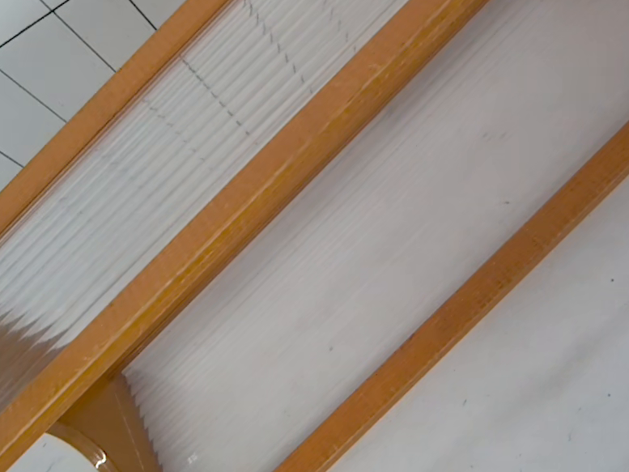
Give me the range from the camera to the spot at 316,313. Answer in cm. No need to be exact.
38 centimetres.

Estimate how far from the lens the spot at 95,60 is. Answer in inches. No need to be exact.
20 inches.

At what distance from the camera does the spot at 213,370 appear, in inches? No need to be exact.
16 inches.

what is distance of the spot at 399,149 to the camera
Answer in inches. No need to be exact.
16 inches.

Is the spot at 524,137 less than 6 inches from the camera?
No.

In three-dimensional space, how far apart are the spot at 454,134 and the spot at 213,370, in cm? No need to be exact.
24 centimetres.

